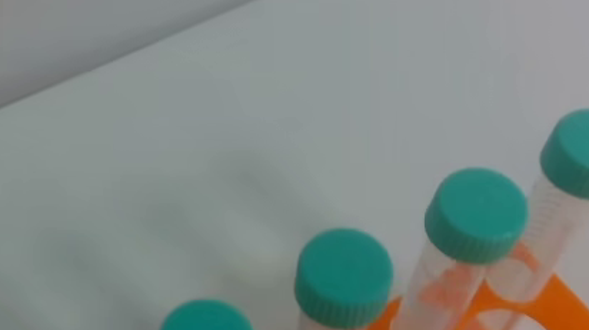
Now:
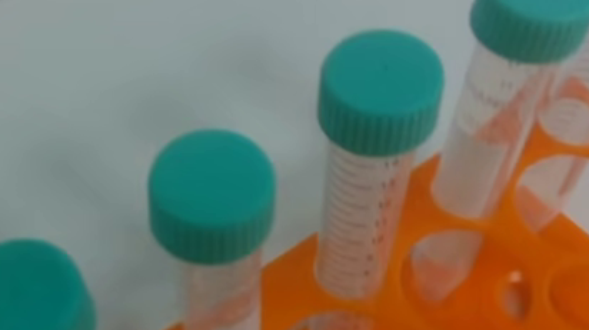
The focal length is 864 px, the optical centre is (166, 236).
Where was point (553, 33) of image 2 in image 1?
[486, 246]
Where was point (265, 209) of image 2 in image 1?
out of view
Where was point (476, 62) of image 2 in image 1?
[428, 251]
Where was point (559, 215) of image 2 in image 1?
out of view
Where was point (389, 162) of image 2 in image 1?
out of view
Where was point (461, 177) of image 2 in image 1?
[413, 327]
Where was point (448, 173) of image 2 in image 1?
[403, 321]
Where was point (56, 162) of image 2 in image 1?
[75, 245]
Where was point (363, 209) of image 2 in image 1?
out of view
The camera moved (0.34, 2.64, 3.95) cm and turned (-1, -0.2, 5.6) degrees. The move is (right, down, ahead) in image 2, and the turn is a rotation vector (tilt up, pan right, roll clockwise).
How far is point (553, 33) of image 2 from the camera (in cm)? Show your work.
Same point in image 1: (486, 246)
Lens distortion: small
With the camera's turn undone = (486, 246) rotated by (1, 0.2, -5.6) degrees = (488, 199)
Parallax in y = 199 - 33 = 166 px
Pixels from centre = 199 - 236 = -37 px
Depth = (focal length × move down - pixels from centre × move ahead) / parallax = (864 × 2.64 - (-37) × 3.95) / 166 = (2280.96 - (-146.15)) / 166 = 2427.11 / 166 = 14.6 cm
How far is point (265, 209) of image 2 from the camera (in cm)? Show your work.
Same point in image 1: out of view, so can't triangulate
Depth by eye ≈ 13.2 cm
